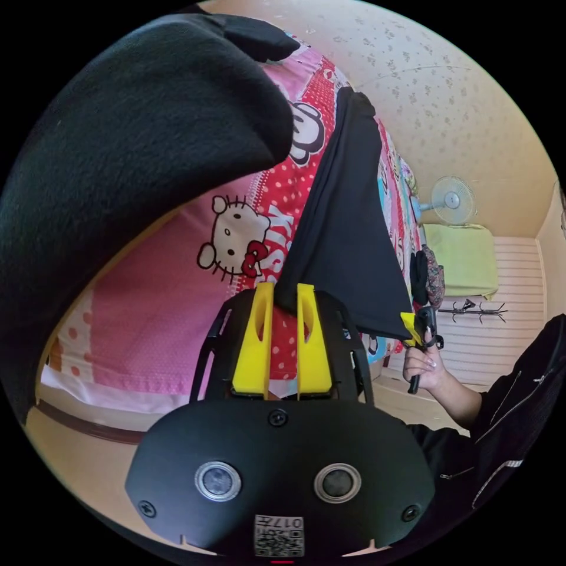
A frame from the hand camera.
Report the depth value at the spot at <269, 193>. About 18.2 centimetres
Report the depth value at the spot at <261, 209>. About 17.4 centimetres
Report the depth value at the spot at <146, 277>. About 10.1 centimetres
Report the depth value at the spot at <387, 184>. About 54.4 centimetres
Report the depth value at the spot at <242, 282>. About 15.5 centimetres
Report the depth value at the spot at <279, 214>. About 18.9 centimetres
